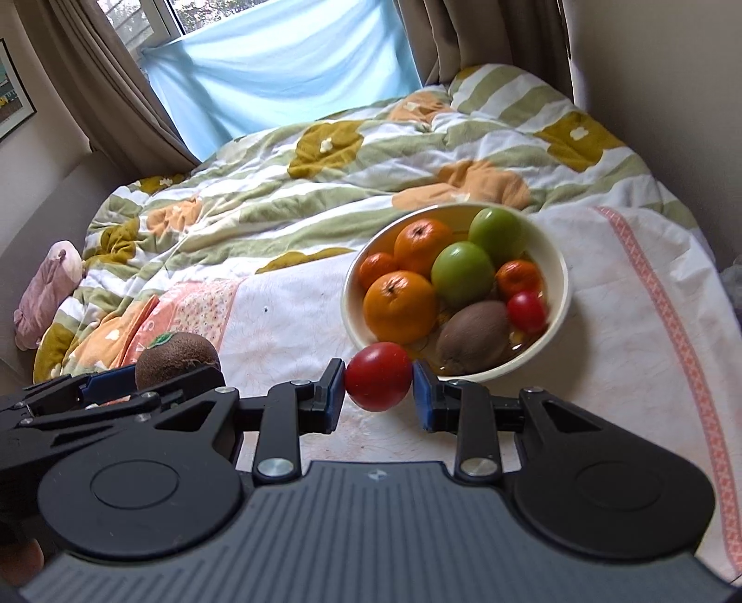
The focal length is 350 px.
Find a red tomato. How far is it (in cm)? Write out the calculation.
Pixel: (380, 373)
Endpoints: (350, 396), (408, 357)
Size in the image = √((408 - 350)² + (396 - 357)²) = 70 px
Real size ≈ 2.7 cm
Depth = focal length · real size / size in the image = 350 · 2.7 / 70 = 13.5 cm
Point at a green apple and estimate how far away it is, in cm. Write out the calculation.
Pixel: (462, 275)
Endpoints: (433, 285), (490, 262)
Size in the image = √((490 - 433)² + (285 - 262)²) = 61 px
Real size ≈ 5.0 cm
Depth = focal length · real size / size in the image = 350 · 5.0 / 61 = 28.7 cm
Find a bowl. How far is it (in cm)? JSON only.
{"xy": [542, 250], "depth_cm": 29.0}
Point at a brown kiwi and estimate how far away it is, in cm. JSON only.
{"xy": [174, 355], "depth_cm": 15.5}
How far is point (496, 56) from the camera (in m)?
0.974
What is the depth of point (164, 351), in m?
0.155
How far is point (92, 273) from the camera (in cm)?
87.8
